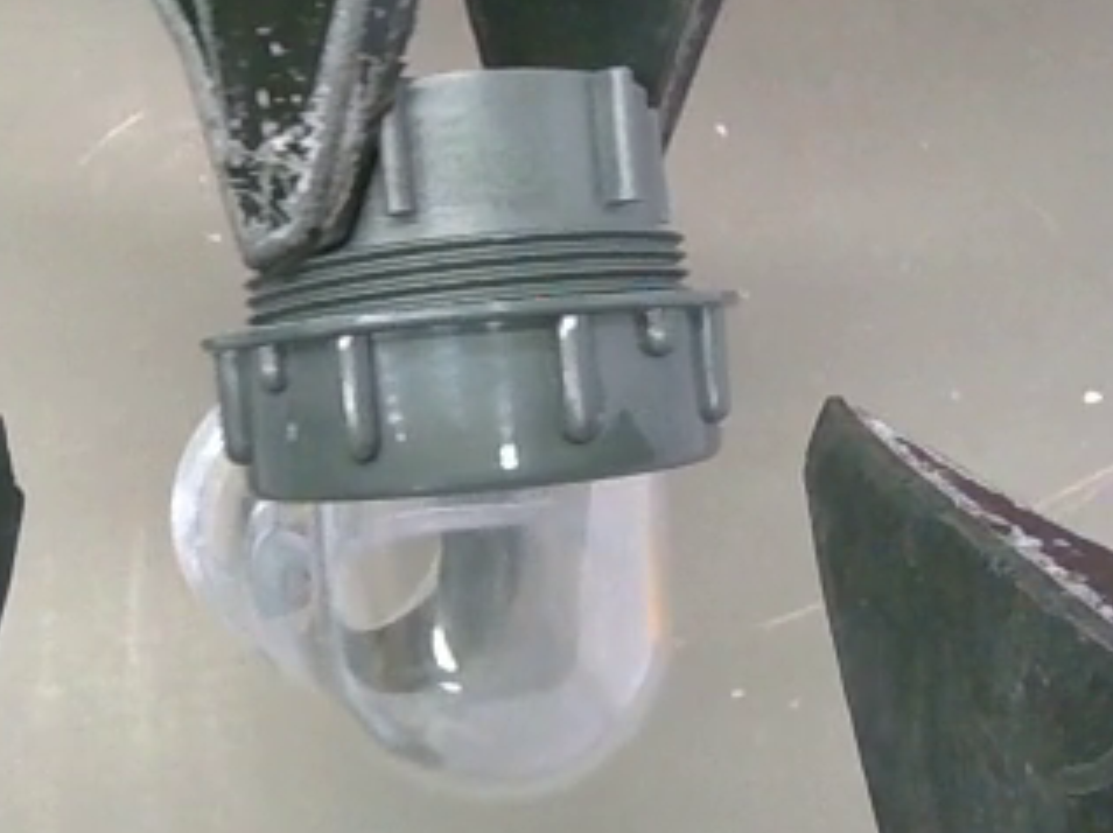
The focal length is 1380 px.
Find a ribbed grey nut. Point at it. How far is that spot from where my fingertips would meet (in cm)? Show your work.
Where the fingertips would meet: pixel (416, 443), depth ≈ 14.9 cm
Ribbed grey nut: pixel (502, 334), depth ≈ 14.9 cm
Forward = object depth - fingertip depth = 14.9 - 14.9 = 0.0 cm
Right of the fingertips ≈ 0.9 cm
Down from the fingertips ≈ -1.2 cm
Straight-line distance = sqrt(forward^2 + right^2 + down^2) = sqrt(0.0^2 + 0.9^2 + (-1.2)^2) = 1.5 cm
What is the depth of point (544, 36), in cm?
20.4
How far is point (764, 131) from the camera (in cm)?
50.2
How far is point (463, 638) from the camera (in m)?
0.161
